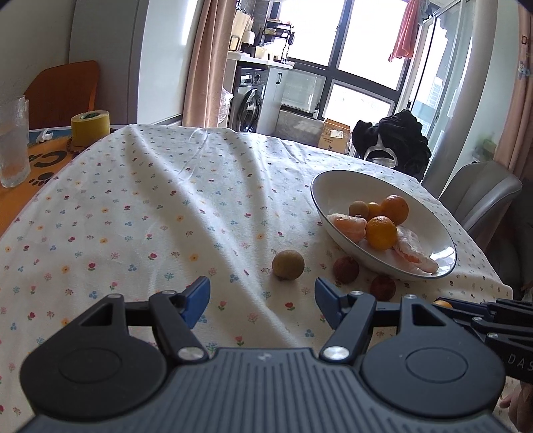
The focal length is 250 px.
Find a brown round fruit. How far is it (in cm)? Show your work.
Pixel: (287, 263)
Edge pixels: (271, 264), (304, 264)
Size in pixels = 304 - 271 = 33 px
Actual size ~ 2.8 cm
Distance from the camera = focal length * actual size / size in pixels = 250 * 2.8 / 33 = 21.2 cm
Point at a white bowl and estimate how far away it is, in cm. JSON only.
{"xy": [333, 190], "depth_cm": 31.3}
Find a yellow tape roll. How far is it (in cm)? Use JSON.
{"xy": [91, 125], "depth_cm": 33.3}
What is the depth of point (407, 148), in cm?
103.5
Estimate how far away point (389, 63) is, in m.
1.988
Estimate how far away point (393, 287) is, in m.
0.202
